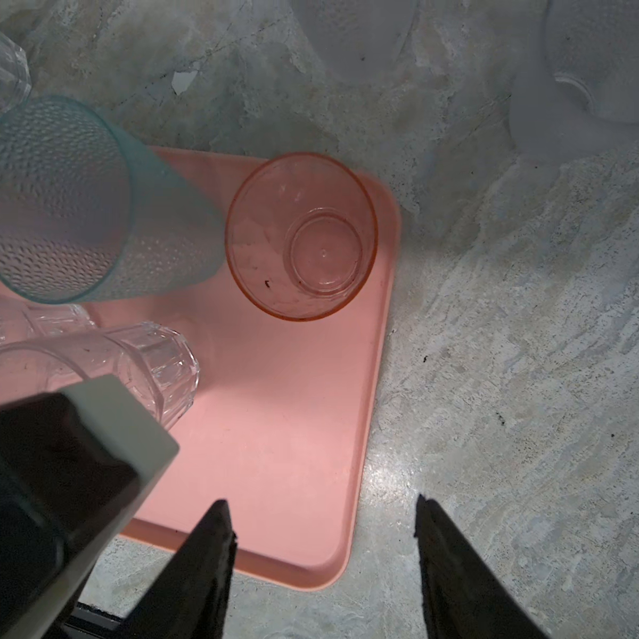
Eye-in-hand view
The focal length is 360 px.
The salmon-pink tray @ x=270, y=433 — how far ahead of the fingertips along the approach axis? 0.134 meters.
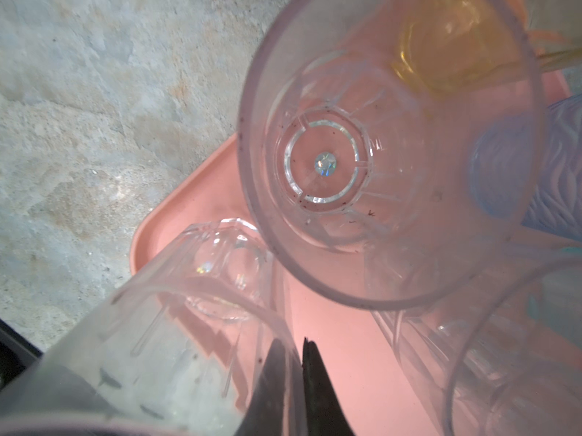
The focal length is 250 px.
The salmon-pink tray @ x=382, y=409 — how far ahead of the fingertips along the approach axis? 0.045 meters.
